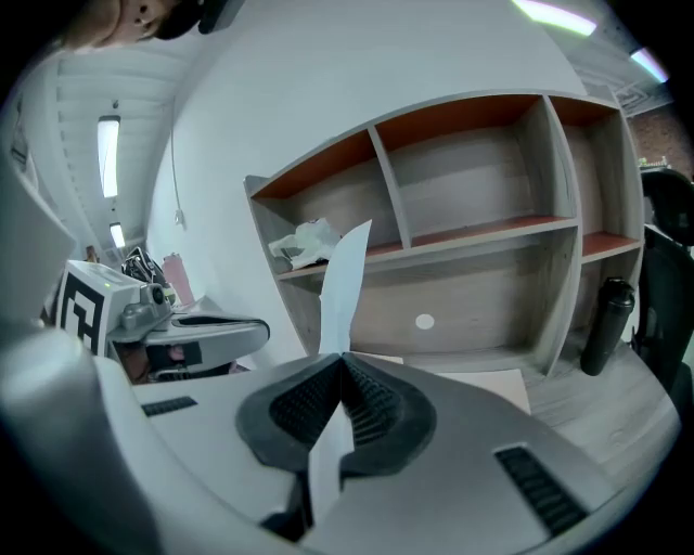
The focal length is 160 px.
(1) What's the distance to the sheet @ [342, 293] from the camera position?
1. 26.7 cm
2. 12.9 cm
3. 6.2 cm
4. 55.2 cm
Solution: 2
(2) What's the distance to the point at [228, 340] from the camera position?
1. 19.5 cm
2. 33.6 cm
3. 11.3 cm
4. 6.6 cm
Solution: 3
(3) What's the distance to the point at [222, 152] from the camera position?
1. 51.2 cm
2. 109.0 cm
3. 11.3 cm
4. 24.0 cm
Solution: 1
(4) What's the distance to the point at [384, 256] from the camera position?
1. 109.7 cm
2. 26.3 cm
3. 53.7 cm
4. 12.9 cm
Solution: 2
